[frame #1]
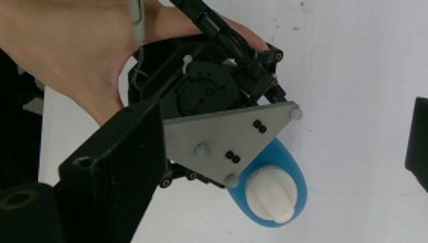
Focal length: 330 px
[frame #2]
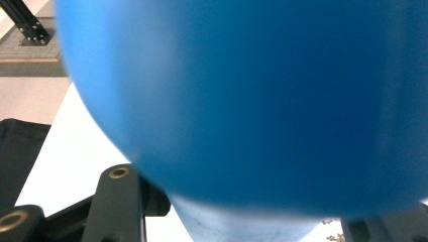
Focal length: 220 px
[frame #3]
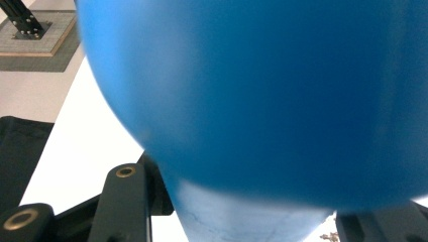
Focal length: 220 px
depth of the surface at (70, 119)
21.8 cm.
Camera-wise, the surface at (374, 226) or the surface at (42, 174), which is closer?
The surface at (374, 226).
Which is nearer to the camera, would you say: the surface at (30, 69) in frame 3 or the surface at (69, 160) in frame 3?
The surface at (69, 160) in frame 3.
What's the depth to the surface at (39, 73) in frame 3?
120.4 cm.
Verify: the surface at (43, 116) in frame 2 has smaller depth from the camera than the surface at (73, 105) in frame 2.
No.
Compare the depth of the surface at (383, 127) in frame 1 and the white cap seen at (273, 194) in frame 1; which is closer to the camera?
The white cap seen at (273, 194) in frame 1.
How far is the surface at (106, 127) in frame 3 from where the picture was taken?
21.2 cm.
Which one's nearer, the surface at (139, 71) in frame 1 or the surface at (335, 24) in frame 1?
The surface at (139, 71) in frame 1.
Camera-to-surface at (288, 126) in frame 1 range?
39.6 cm.
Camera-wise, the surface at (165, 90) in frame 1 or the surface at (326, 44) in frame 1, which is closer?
The surface at (165, 90) in frame 1.
